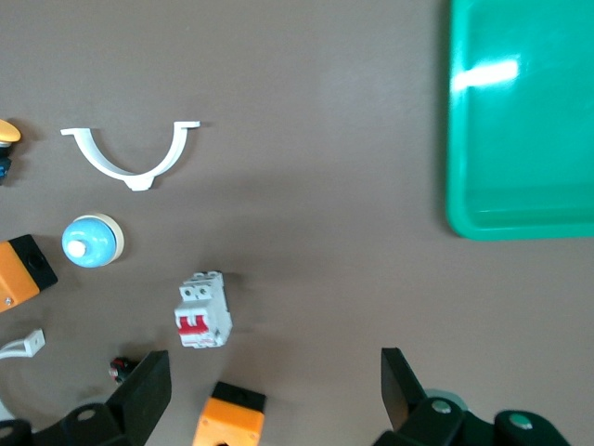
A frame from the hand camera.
(1) If the green tray near (521, 139) were pushed to the right in the image, would it end up nearer the photo's centre?
Solution: No
(2) Trimming one side off the image so that the part of the green tray near (521, 139) is cut out, which side goes, the right or left?
Solution: Right
